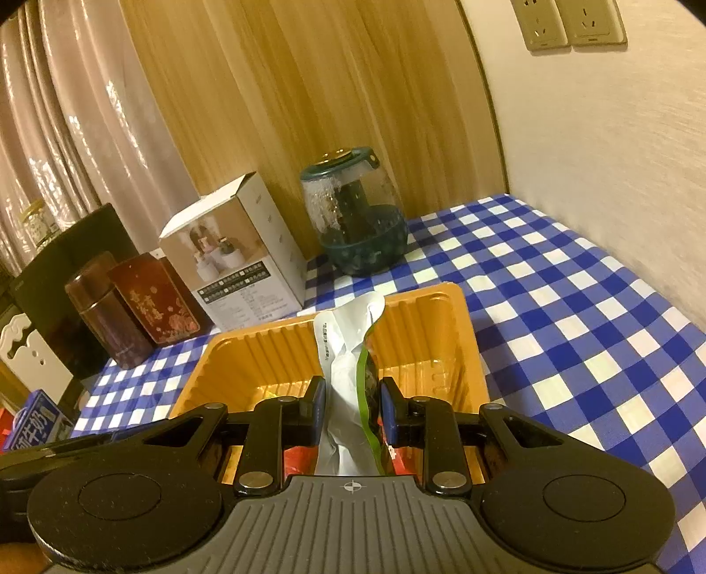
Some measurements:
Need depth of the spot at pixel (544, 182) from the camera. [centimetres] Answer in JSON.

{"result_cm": 41.5}

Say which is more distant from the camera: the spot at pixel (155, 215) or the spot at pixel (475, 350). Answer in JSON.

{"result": "spot at pixel (155, 215)"}

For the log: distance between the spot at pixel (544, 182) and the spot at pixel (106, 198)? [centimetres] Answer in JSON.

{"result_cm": 164.2}

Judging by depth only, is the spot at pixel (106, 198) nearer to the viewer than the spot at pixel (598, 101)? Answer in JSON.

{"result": false}

